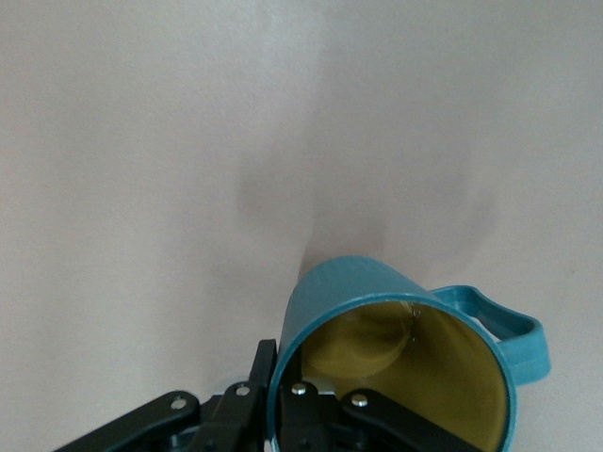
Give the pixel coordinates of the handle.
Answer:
(513, 331)

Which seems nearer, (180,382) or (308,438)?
(308,438)

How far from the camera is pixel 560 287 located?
0.235 m

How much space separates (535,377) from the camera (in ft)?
0.475

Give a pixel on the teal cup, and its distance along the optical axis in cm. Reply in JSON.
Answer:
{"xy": [382, 353], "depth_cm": 20.3}

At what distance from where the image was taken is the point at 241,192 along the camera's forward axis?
0.217 m

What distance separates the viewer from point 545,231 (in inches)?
9.01

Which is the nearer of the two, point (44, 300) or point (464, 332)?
point (464, 332)

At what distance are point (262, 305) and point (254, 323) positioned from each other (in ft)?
0.043

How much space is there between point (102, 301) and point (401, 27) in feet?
0.792

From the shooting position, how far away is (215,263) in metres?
0.224

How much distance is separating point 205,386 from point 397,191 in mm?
177

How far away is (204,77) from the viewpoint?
0.204 m

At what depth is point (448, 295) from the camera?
200 mm

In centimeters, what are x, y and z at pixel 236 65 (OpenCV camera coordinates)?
(-3.8, -9.1, 20.4)

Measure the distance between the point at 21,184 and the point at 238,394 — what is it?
0.619 feet

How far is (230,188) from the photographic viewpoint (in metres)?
0.216

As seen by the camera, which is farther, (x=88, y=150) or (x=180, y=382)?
(x=180, y=382)

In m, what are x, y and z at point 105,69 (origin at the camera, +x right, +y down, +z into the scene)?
(-0.110, -0.088, 0.201)
